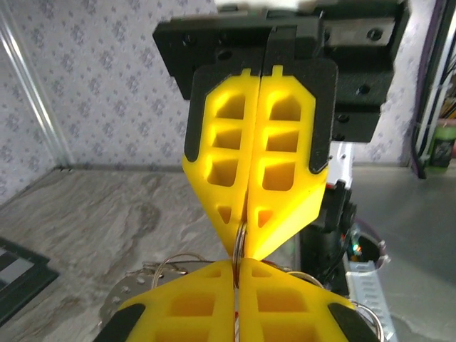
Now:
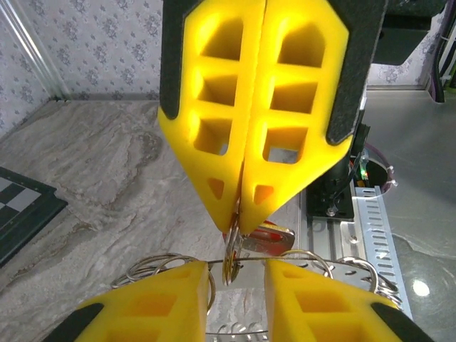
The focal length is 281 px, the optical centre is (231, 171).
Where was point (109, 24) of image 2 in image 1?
[119, 105]
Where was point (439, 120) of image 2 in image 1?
[424, 196]
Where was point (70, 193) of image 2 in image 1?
[63, 264]
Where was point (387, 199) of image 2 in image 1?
[381, 275]
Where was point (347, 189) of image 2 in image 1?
[340, 265]
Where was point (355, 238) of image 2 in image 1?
hidden
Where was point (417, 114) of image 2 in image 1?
[403, 190]
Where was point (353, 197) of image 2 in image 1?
[348, 273]
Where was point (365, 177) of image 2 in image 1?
[359, 251]
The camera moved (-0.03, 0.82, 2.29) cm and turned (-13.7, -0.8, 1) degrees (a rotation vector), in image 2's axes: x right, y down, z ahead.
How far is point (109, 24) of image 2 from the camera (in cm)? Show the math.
Match in image 1: (119, 105)
Lens distortion: small
Corrected for the turn = (119, 105) rotated by (13.7, 0.8, -1) degrees = (112, 31)
Parallax in y = 31 - 24 = 7 px, too small to triangulate
Depth ≈ 69.8 cm
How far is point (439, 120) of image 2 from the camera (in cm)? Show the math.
Match in image 1: (424, 196)
Lens distortion: small
Corrected for the turn = (424, 196) rotated by (13.7, 0.8, -1) degrees = (431, 125)
Parallax in x = 431 - 439 = -8 px, too small to triangulate
Depth ≈ 56.3 cm
